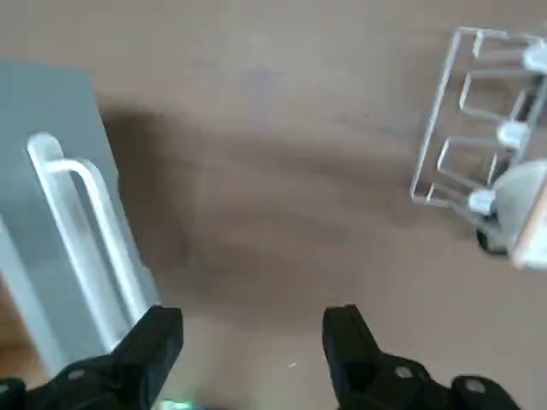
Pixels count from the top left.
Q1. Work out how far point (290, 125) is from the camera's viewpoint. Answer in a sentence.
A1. I'd say 47.2cm.

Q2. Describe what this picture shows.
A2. Two black gripper fingers reach in from the bottom over a blurry brownish surface, with a grey-blue panel bearing a white handle on the left and a white wire rack on the right.

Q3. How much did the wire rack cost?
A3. The photo doesn't show what the rack cost, so I can't tell.

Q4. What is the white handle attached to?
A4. A grey-blue panel

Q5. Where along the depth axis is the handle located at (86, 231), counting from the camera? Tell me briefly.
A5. Approximately 26.7cm.

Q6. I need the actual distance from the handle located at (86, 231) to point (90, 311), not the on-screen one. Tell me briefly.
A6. Somewhere around 6.6cm.

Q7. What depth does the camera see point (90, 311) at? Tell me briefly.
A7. Depth: 27.0cm.

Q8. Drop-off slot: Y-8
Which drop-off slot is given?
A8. The drop-off slot given is Y-8.

